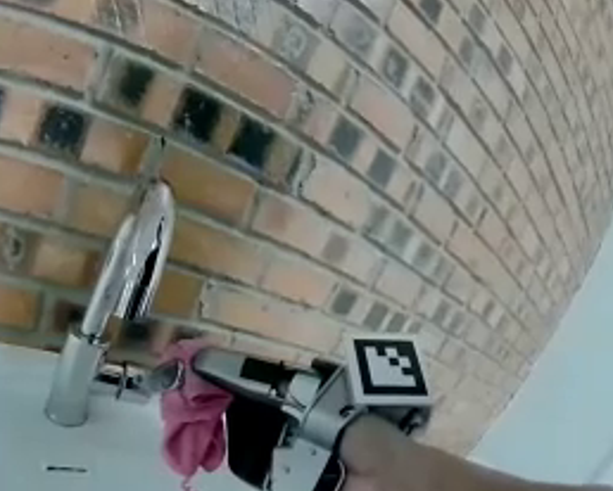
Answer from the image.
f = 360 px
I'm trying to tell which is farther from the camera, the surface at (210, 115) or the surface at (100, 454).
Answer: surface at (210, 115)
What's the spatial distance between the surface at (177, 413) and the surface at (100, 454)? Answer in cm. No need to be exact. Just the number.
Answer: 11
What's the z-distance of the surface at (177, 413) from the camera? Answer in cm. No need to be exact. Just the number.
Answer: 26
Give the 3D distance separating the surface at (400, 150) and the surface at (36, 245). Answer in cm. No need to be exact. Just the number.
Answer: 46
From this vantage point, how far off is the surface at (400, 150)? Answer in cm. No need to be exact. Just the number.
Answer: 52
Tell me the distance from the camera to the surface at (62, 65). Answer in cm. No need to be exact. Just the number.
Answer: 27
What is the distance between the camera and the surface at (36, 245)? Answer in cm. No need to be exact. Just the number.
Answer: 29
What is the depth value of the surface at (476, 155)? Answer in cm. No need to be exact. Just the number.
Answer: 62
